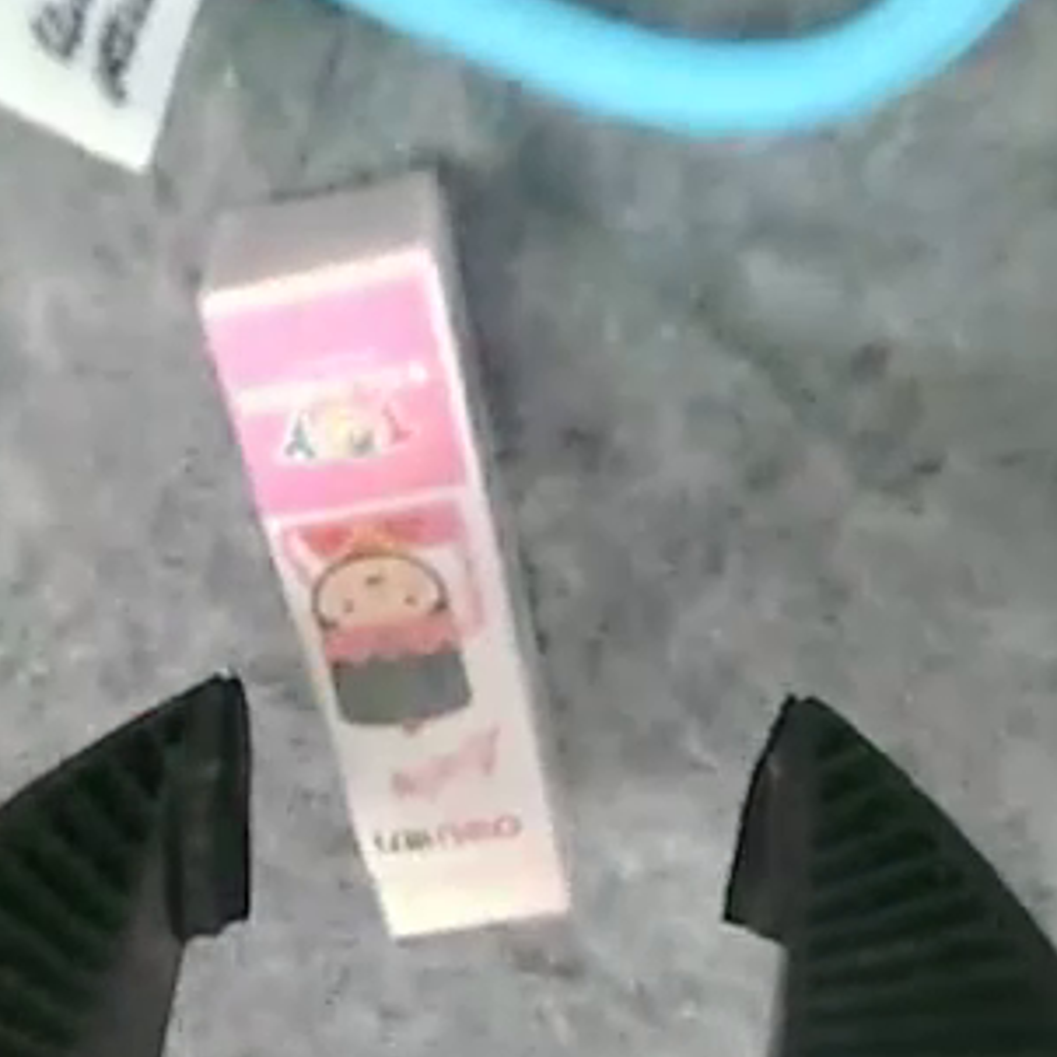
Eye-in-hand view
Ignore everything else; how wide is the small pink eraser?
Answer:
16 millimeters.
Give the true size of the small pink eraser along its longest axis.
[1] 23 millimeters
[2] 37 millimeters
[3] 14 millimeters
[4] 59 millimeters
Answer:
4
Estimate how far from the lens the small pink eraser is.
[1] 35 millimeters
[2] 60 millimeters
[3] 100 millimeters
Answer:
3
